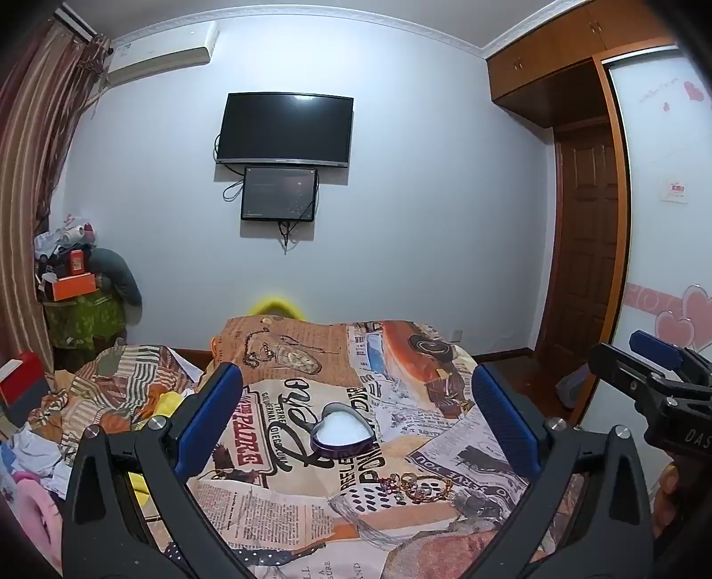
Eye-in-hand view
Camera-to-newspaper-print bedspread located at (467, 450) range?
A: 0.4 meters B: 0.6 meters
A
Given the heart-shaped box located at (341, 430) and pixel (562, 272), return the one closer to the camera.
A: the heart-shaped box located at (341, 430) B: pixel (562, 272)
A
Is it pixel (216, 205) or pixel (401, 227) that's farther from the camera?
A: pixel (401, 227) B: pixel (216, 205)
A
